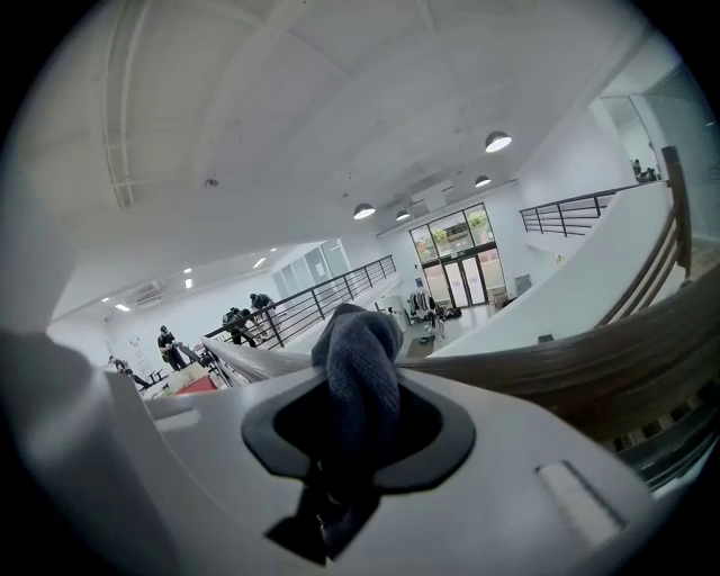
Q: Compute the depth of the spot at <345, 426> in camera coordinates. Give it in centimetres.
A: Approx. 7.7 cm.
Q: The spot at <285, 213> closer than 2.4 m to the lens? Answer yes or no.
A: No.
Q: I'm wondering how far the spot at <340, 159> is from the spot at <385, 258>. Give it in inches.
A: Approx. 189.8 in.
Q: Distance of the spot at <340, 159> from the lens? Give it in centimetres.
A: Approx. 316.8 cm.
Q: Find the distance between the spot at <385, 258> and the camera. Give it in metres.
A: Approx. 7.517 m.
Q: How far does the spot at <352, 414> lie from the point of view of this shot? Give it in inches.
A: Approx. 3.0 in.
